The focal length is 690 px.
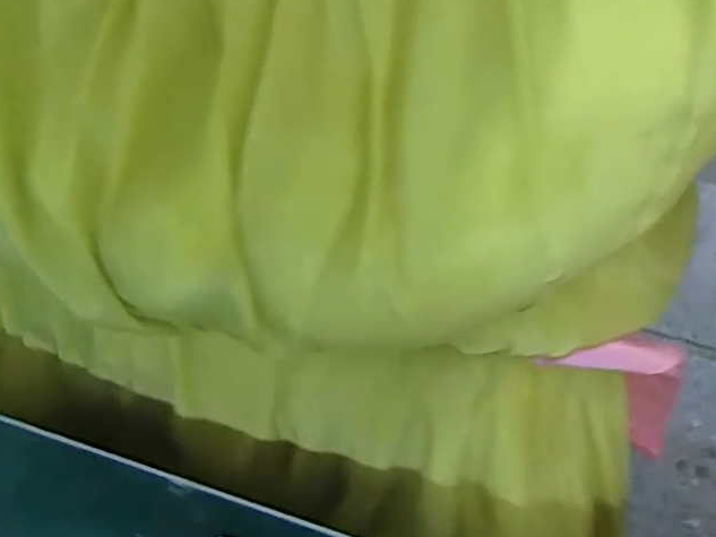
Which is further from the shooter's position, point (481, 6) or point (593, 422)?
point (593, 422)

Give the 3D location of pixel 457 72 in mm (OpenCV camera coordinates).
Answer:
(20, -39, 138)

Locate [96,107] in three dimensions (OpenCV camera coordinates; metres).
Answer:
(-0.058, -0.036, 0.154)

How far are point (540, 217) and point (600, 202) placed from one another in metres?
0.017

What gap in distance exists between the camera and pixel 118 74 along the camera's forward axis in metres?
0.151

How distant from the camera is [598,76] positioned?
140mm

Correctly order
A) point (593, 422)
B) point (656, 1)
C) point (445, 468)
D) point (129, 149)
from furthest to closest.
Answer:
point (593, 422), point (445, 468), point (129, 149), point (656, 1)

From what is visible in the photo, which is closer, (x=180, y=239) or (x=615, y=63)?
(x=615, y=63)

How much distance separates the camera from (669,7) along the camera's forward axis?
0.132 m

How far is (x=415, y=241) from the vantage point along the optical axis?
0.159m

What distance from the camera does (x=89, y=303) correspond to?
0.191 metres

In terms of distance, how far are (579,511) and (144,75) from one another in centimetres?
29.0

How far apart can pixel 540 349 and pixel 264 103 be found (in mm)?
173

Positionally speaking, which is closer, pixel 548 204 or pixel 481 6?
pixel 481 6

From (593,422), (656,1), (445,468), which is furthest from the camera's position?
(593,422)

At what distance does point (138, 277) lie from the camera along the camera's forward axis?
0.180 m

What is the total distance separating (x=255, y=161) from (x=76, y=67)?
0.045 metres

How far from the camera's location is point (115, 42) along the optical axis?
149 mm

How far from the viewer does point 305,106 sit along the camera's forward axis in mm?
145

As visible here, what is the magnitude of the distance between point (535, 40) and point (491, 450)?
0.701 feet

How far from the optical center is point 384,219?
154mm

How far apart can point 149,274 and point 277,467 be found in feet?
0.500

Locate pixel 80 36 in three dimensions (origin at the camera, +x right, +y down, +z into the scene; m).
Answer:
(-0.060, -0.050, 0.150)
